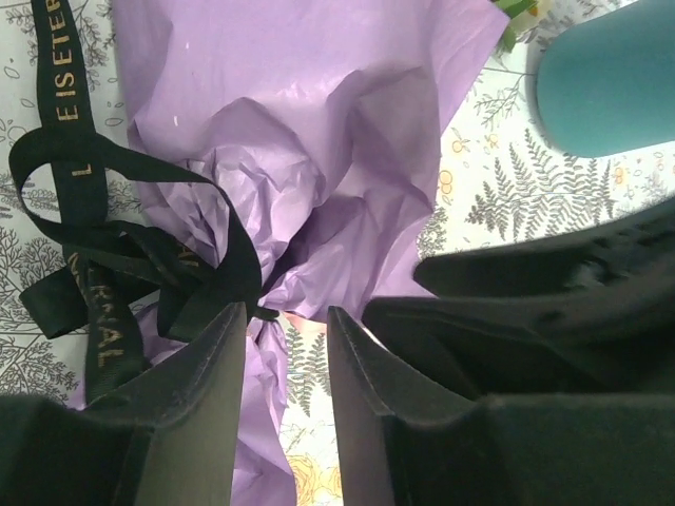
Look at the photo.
<question>Depth comparison between the point at <510, 391> and the point at <321, 256>: which is farther?</question>
<answer>The point at <321, 256></answer>
<question>what is distance of the point at <645, 370> to the camera
Measure in centimeters.</question>
<answer>10.1 centimeters</answer>
<question>Measure the straight-line distance from the point at <330, 142> to the point at <510, 391>. Measure in centimeters.</question>
<answer>11.5 centimeters</answer>
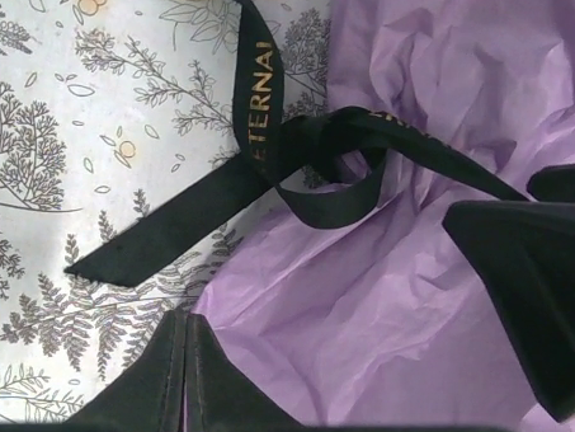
<question>Depth comparison between the point at <155, 165> and the point at <561, 291>: which is farther?</question>
<answer>The point at <155, 165></answer>
<question>what is distance of the point at <258, 131> to the camera
Measure in centimeters.</question>
<answer>27.1 centimeters</answer>
<question>Measure the straight-line distance from the point at <155, 165> to the point at <480, 369>. Measure in centimeters.</question>
<answer>16.8 centimeters</answer>
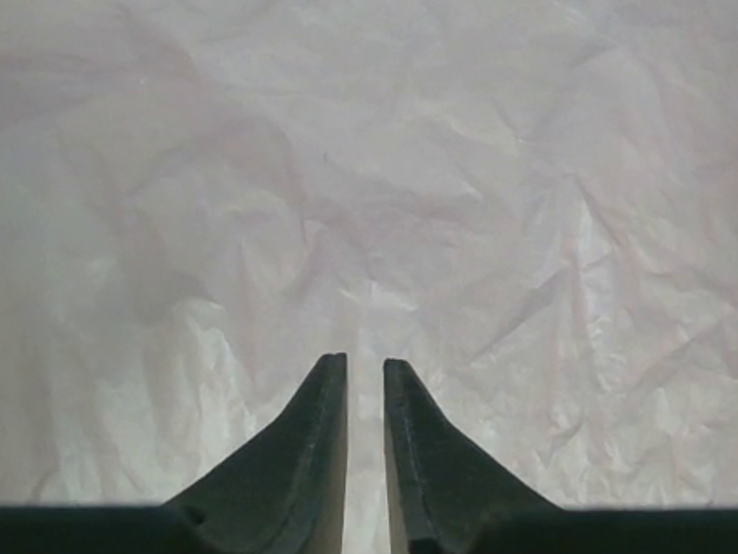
<question>Depth comparison between the point at <339, 377> and the point at <56, 327>: which is farther?</question>
<answer>The point at <56, 327></answer>
<question>what is distance of the point at <191, 181> to the camera
Measure in centimeters.</question>
<answer>28.3 centimeters</answer>
<question>Measure the straight-line distance from the point at <450, 155> to the point at <101, 374>. Measure in centimeters.</question>
<answer>17.9 centimeters</answer>
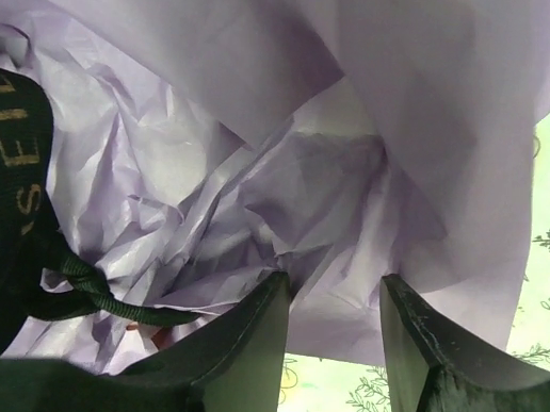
<question>Depth comparison between the point at <467, 17> and the point at <111, 104>: which is farther?</question>
<answer>The point at <111, 104></answer>
<question>what is distance of the point at <58, 231> to the camera
Measure in centimeters.</question>
<answer>14.2 centimeters</answer>
<question>Measure the straight-line distance from the point at <54, 192> to the point at <111, 104>. Measure in centimeters.</question>
<answer>3.1 centimeters</answer>
